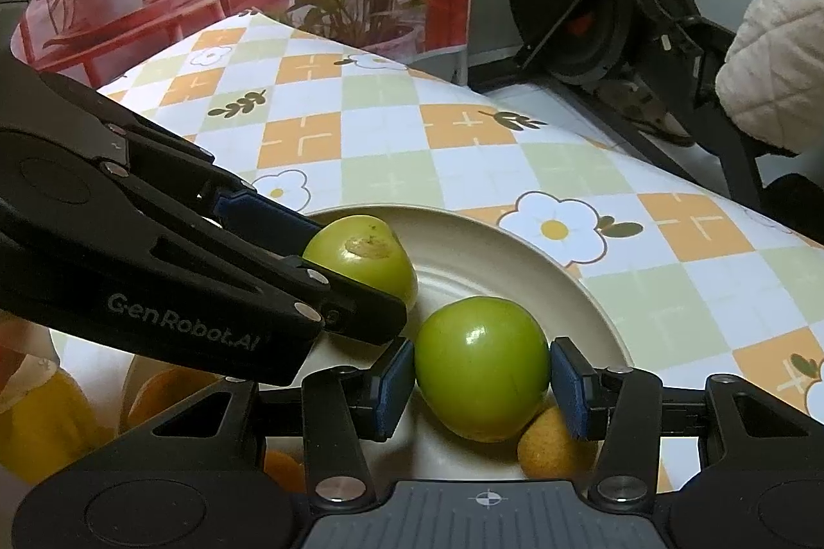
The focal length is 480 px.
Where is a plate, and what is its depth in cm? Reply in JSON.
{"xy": [459, 255], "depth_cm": 20.9}
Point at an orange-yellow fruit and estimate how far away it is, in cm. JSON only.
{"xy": [171, 386], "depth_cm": 13.0}
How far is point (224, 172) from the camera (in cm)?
16.3
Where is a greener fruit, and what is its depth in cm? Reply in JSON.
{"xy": [480, 351], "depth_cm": 13.0}
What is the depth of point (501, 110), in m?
0.333
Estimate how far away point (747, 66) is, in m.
0.509
